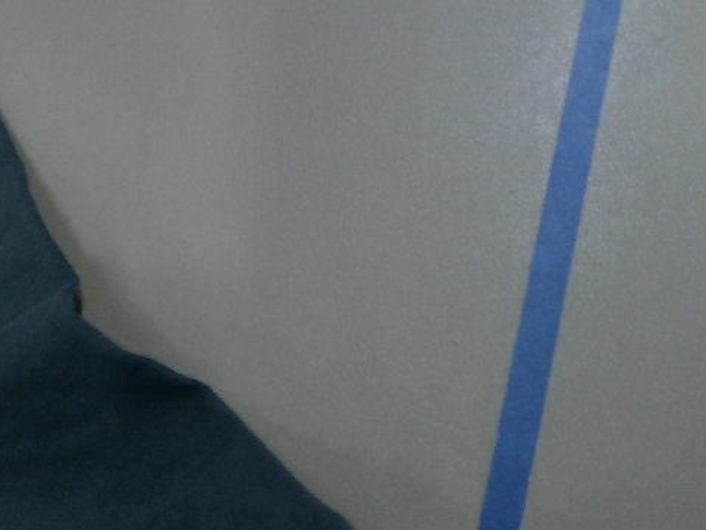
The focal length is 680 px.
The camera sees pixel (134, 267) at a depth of 19.0 centimetres.
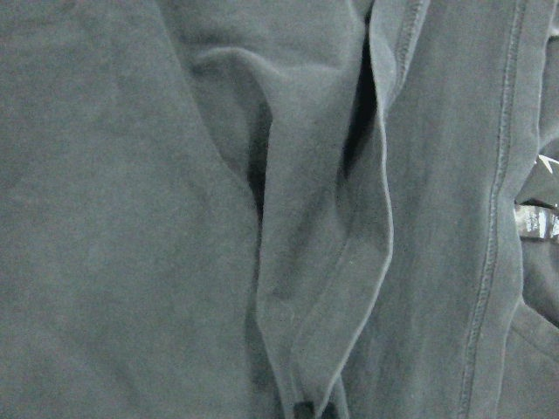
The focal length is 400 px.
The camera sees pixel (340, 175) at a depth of 18.8 centimetres.
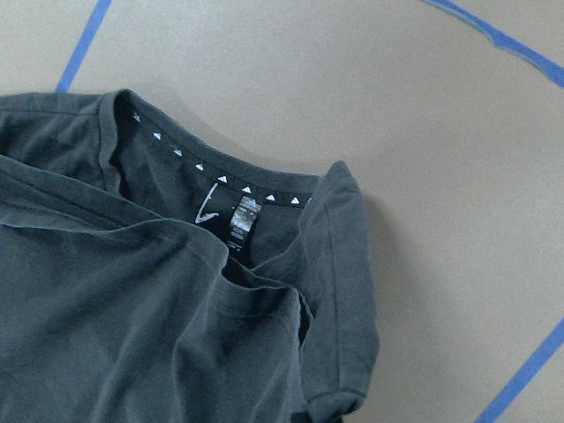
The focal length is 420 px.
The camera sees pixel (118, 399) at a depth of 29.5 centimetres.
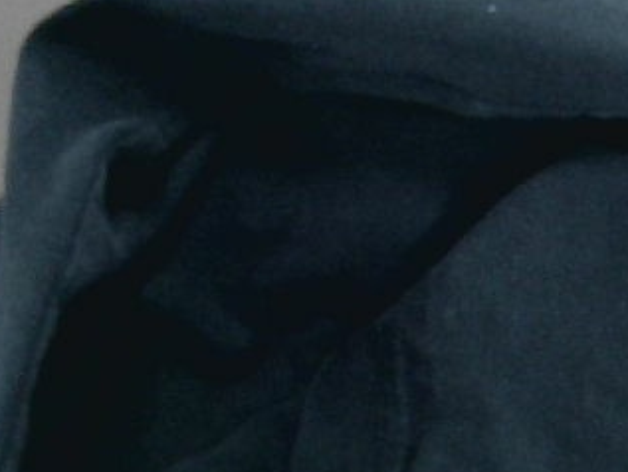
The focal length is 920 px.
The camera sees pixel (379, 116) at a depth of 20.9 centimetres.
